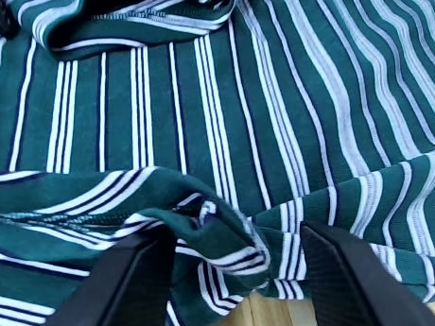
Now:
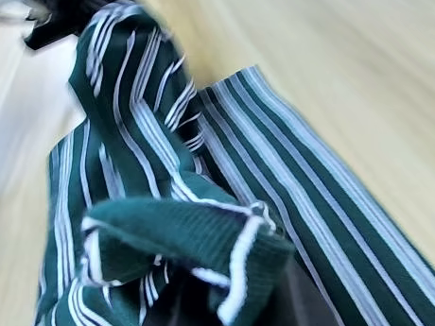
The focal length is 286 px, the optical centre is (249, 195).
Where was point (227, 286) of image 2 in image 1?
moved
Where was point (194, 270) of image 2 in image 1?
on the gripper
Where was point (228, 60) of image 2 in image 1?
out of view
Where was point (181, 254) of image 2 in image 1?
on the gripper
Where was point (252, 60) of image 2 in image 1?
out of view
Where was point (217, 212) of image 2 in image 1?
on the gripper
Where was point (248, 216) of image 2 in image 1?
moved
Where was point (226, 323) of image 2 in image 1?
moved
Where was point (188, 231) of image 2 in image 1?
moved
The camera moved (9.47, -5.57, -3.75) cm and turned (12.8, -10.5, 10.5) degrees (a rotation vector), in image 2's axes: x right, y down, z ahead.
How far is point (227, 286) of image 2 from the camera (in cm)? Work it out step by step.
Match in image 1: it moved, so can't triangulate
Depth by eye ≈ 6.0 cm
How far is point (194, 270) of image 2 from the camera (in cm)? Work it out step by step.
Match in image 1: it moves with the camera, so can't triangulate
Depth by eye ≈ 6.2 cm
